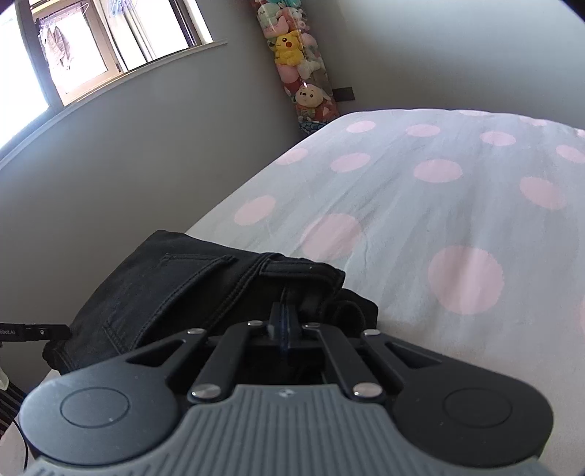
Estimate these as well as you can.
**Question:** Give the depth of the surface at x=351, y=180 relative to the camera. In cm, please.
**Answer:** About 37.8 centimeters.

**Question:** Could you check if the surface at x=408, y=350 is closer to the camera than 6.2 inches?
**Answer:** Yes.

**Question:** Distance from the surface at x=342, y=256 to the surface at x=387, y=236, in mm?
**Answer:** About 50 millimeters.

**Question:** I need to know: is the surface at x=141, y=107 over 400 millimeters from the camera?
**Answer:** Yes.

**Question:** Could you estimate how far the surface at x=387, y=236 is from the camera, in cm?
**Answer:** About 26.5 centimeters.

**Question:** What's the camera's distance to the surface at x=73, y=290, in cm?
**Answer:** About 90.7 centimeters.

